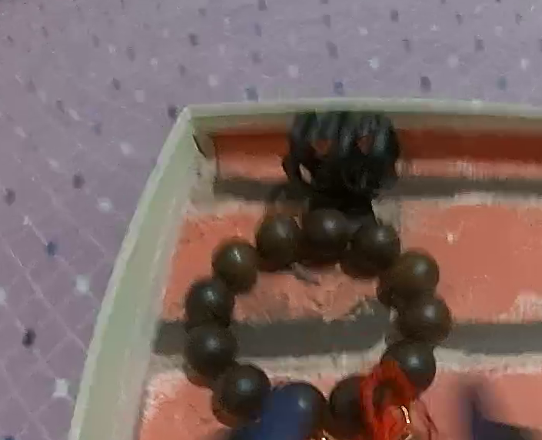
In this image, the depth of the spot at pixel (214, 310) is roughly 0.17 m.
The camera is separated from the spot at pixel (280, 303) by 0.19 m.
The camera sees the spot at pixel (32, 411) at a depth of 0.17 m.
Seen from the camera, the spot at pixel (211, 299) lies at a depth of 0.17 m.
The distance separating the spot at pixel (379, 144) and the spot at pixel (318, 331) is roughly 0.08 m.
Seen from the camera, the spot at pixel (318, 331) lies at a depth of 0.17 m.
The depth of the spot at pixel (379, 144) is 0.18 m.
